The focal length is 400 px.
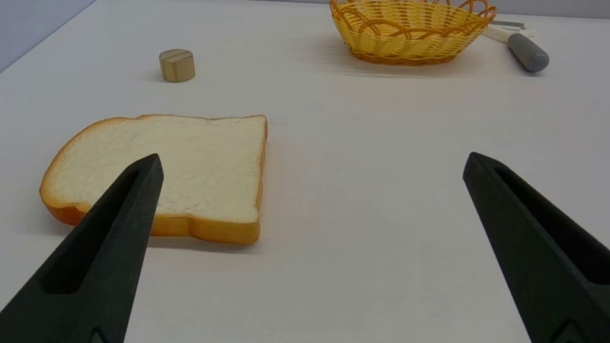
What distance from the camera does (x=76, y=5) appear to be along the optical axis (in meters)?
0.516

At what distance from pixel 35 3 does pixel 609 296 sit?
54.5cm

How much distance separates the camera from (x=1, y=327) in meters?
0.063

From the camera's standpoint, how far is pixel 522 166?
309mm

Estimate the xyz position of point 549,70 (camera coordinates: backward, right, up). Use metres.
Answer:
(-0.456, 0.270, 0.112)

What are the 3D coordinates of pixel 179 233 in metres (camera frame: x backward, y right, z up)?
(-0.229, -0.073, -0.036)

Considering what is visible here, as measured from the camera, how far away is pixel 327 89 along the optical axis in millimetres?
390

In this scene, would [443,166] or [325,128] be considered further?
[325,128]

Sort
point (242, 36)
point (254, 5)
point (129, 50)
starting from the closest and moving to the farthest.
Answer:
point (129, 50) < point (242, 36) < point (254, 5)

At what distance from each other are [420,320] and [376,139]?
6.32 inches

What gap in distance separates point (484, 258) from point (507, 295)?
0.084 ft

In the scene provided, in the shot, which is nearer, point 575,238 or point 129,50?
point 575,238

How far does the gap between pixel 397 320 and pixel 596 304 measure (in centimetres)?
14.1

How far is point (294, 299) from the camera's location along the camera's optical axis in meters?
0.207

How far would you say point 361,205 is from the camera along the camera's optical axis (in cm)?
26.6

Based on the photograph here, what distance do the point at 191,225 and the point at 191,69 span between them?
0.215 metres

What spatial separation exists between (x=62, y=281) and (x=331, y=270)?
6.45 inches

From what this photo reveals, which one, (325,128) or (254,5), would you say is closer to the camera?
(325,128)

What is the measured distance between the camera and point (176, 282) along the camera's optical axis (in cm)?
21.0

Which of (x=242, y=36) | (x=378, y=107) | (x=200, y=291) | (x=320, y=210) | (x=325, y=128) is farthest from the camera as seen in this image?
(x=242, y=36)

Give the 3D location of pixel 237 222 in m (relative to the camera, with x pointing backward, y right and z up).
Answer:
(-0.219, -0.037, -0.028)

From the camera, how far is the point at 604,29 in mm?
574

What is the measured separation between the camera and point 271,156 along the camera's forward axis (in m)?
0.300
